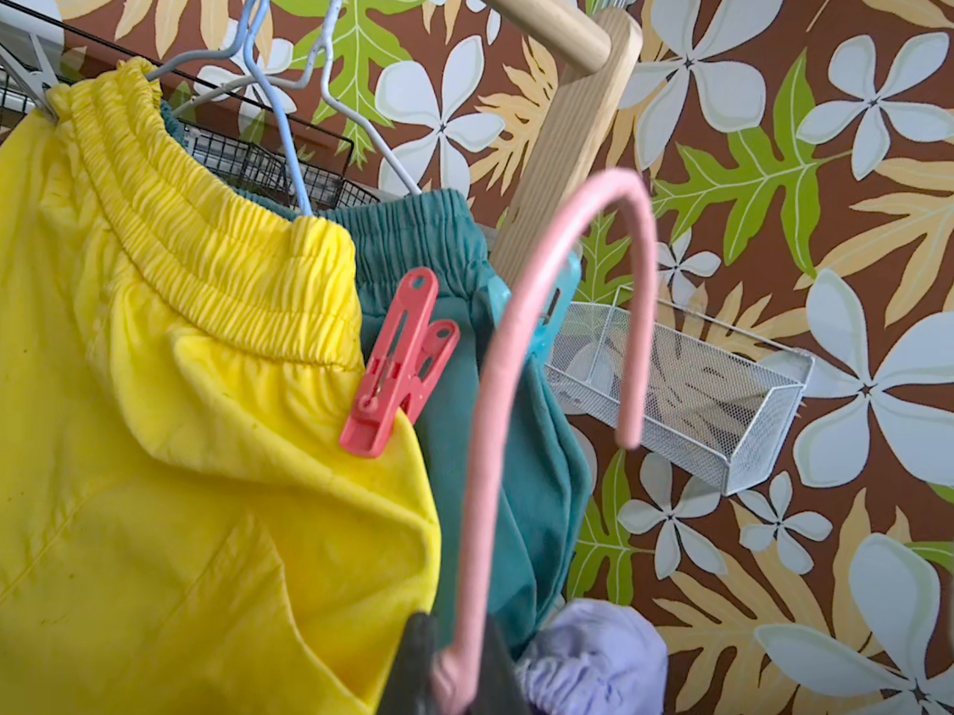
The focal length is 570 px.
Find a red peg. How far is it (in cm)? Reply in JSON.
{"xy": [398, 363], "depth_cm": 16.6}
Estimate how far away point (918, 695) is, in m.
0.555
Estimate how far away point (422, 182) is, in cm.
77.0
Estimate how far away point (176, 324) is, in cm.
21.1
